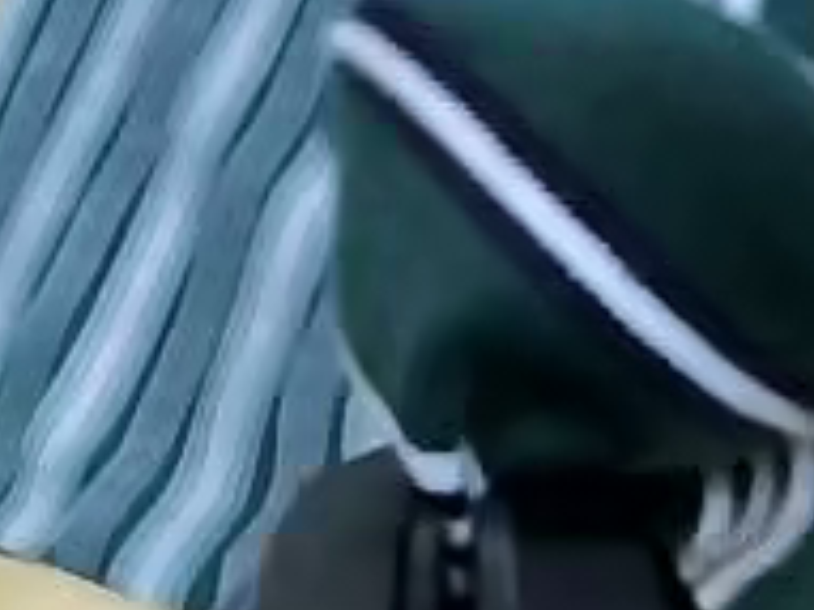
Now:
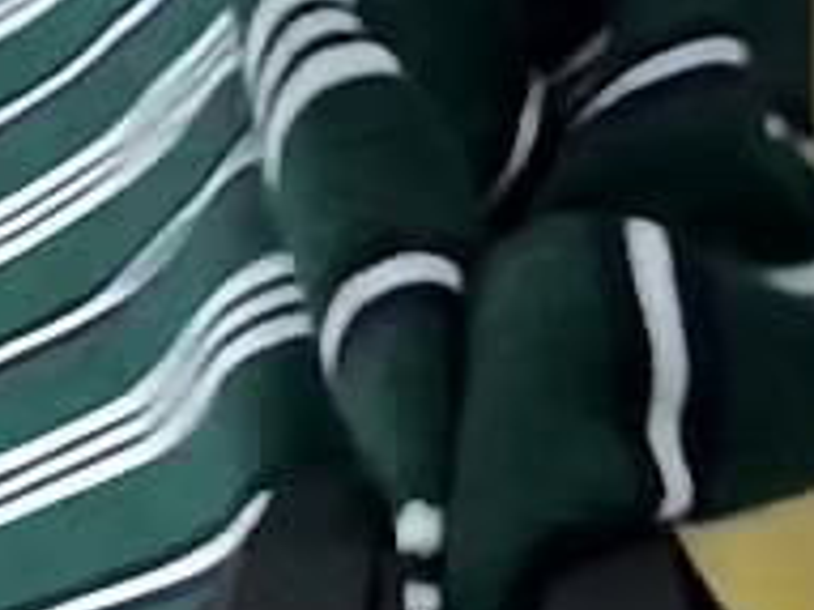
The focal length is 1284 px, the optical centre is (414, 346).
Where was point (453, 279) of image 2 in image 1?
moved
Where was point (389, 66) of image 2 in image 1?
moved
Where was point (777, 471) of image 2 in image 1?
on the gripper
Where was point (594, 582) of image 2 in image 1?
on the gripper
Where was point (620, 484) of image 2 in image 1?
on the gripper
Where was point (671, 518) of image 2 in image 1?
on the gripper
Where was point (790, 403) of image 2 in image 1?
on the gripper
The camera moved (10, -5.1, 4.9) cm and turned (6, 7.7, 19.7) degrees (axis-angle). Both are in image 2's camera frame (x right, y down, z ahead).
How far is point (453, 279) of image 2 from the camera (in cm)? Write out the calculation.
In image 1: it moved, so can't triangulate
Depth by eye ≈ 8.8 cm
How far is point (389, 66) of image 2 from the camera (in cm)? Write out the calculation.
In image 1: it moved, so can't triangulate
Depth by eye ≈ 9.7 cm
